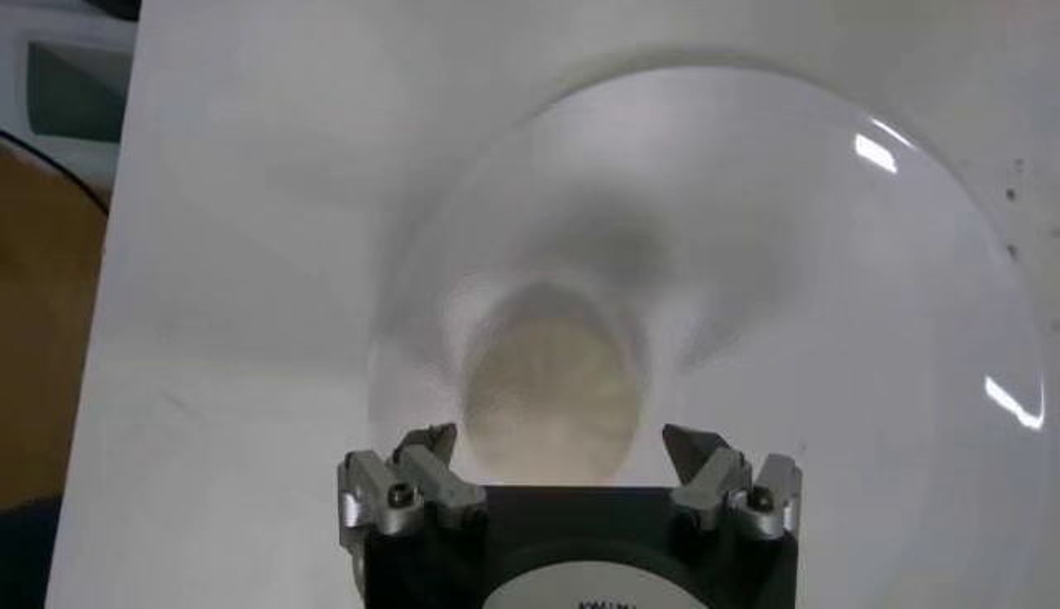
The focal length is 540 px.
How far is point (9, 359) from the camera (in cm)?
86.0
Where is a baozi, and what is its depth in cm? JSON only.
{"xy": [550, 388], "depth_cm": 23.9}
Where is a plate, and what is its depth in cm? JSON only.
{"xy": [795, 250], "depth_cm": 26.5}
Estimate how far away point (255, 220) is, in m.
0.260
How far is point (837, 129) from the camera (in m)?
0.251
